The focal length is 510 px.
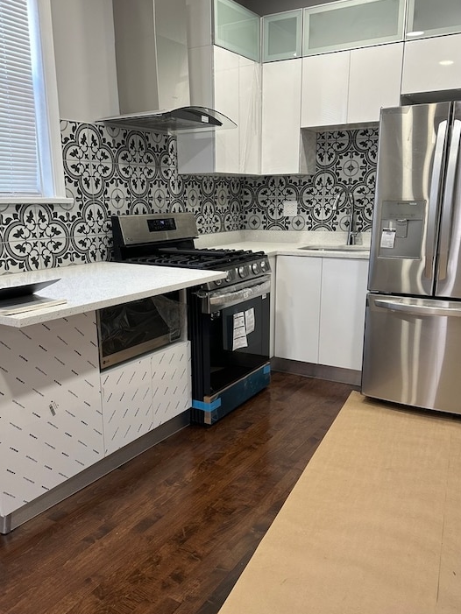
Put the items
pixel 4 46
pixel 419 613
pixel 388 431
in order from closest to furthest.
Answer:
pixel 419 613 < pixel 4 46 < pixel 388 431

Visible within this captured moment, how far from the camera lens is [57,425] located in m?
2.05

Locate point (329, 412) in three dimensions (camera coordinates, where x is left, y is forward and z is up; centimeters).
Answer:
(-60, 308, -64)

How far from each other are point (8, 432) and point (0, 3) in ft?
6.26

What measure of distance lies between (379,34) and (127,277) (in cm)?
232

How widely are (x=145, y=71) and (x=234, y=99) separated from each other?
805mm

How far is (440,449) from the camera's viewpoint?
2.61 meters

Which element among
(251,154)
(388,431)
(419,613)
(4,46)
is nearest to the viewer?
(419,613)

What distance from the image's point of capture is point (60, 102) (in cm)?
263

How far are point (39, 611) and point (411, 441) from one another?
1.94 metres

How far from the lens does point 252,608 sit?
5.16 ft

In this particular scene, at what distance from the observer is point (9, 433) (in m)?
1.86

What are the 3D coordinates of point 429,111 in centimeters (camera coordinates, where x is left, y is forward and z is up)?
(-104, 273, 102)

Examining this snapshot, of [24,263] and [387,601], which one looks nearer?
[387,601]

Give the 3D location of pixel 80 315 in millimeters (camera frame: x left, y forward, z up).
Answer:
(623, 2116, -37)

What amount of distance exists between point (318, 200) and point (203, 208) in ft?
2.97

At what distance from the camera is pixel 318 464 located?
245 cm

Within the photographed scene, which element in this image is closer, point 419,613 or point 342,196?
point 419,613

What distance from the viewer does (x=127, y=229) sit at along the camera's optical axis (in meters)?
2.95

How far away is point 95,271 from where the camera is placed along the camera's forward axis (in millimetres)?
2578

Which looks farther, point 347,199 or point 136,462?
point 347,199

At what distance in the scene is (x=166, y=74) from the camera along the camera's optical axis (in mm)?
2906

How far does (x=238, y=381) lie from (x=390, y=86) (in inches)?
83.1
